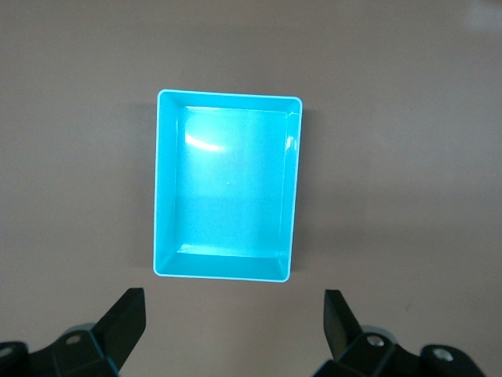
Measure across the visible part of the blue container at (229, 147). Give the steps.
Actual size ~ 24.5 cm
Edges: (155, 182), (295, 189)
Size in pixels = sqrt((295 - 155)**2 + (189 - 182)**2) = 140 px
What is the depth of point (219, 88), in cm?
59.7
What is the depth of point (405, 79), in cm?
60.3
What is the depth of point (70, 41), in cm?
58.1
